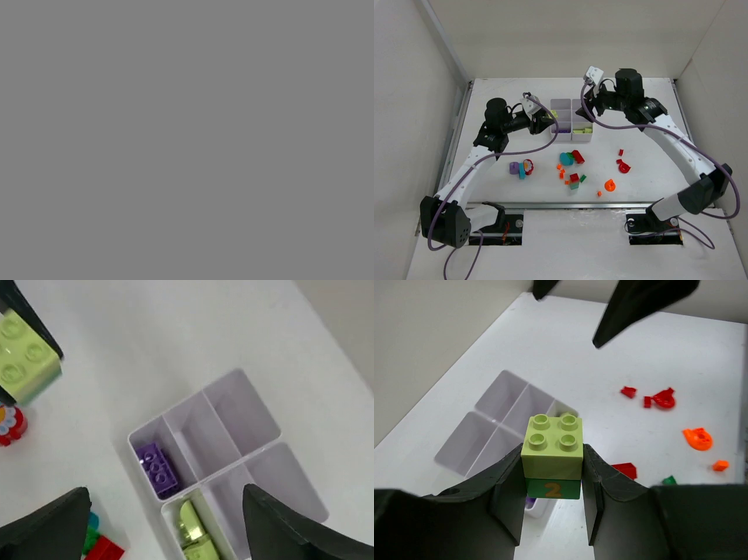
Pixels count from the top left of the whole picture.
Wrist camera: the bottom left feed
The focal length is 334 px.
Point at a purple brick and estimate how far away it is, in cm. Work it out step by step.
Location: (157, 470)
Endpoints: (147, 475), (170, 463)
Span in the image = sqrt((170 - 147)^2 + (475 - 463)^2) = 26 px
True span: about 3.3 cm
Distance from the camera = focal length * true span / span in the image = 334 * 3.3 / 26 = 42.4 cm
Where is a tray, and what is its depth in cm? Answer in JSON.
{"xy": [243, 474], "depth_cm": 37.1}
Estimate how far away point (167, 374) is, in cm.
51.5
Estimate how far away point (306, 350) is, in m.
0.559
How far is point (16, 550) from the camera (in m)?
0.081
